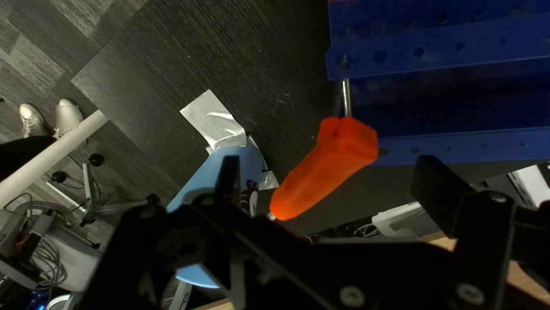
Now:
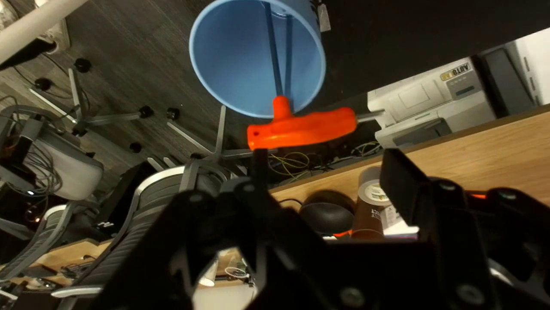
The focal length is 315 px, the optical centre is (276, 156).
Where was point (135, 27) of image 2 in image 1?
[146, 125]
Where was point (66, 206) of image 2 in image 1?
[69, 297]
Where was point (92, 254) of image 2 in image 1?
out of view
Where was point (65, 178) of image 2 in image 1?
[69, 269]
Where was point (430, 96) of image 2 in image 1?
hidden
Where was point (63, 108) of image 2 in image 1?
[75, 198]
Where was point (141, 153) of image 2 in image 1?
hidden
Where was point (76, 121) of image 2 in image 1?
[86, 211]
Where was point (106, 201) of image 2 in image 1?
hidden
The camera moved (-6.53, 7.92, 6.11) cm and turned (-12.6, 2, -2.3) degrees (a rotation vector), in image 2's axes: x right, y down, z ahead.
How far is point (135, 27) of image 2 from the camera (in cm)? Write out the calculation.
Match in image 1: (146, 125)
Lens distortion: small
Corrected for the turn = (146, 125) rotated by (12.6, -2, 2.3) degrees = (129, 45)
Parallax in y = 45 - 27 = 18 px
Pixels from centre = 45 - 156 = -111 px
Depth = (focal length × move down - pixels from centre × move ahead) / parallax = (315 × 7.92 - (-111) × 6.11) / 18 = (2494.8 - (-678.21)) / 18 = 3173.01 / 18 = 176.3 cm
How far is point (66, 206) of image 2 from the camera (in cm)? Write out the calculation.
Match in image 1: (69, 297)
Lens distortion: small
Corrected for the turn = (69, 297) rotated by (12.6, -2, 2.3) degrees = (64, 214)
Parallax in y = 214 - 206 = 8 px, too small to triangulate
Depth ≈ 258.5 cm
